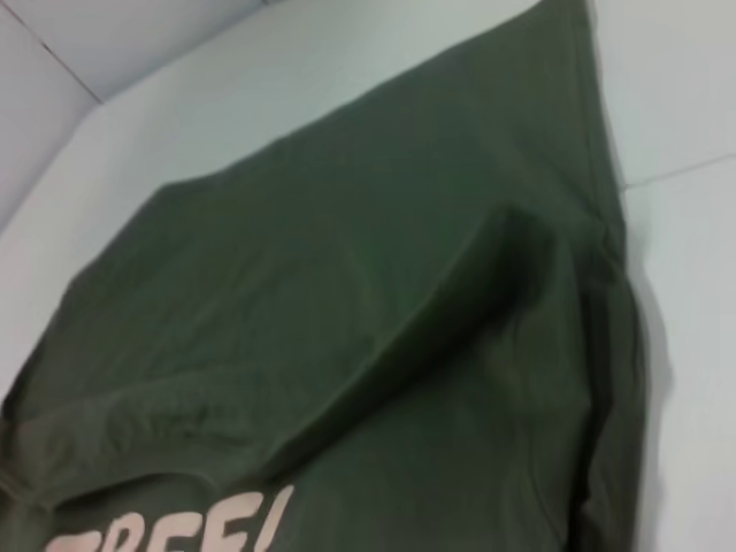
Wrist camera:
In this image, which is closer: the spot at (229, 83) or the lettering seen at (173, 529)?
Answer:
The lettering seen at (173, 529)
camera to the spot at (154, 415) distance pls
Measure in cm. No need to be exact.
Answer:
45 centimetres
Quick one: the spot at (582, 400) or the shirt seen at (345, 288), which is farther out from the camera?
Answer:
The shirt seen at (345, 288)
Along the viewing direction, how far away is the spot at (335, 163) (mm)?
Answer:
548 millimetres
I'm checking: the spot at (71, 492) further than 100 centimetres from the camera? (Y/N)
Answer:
N
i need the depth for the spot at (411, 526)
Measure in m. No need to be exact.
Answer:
0.29 metres
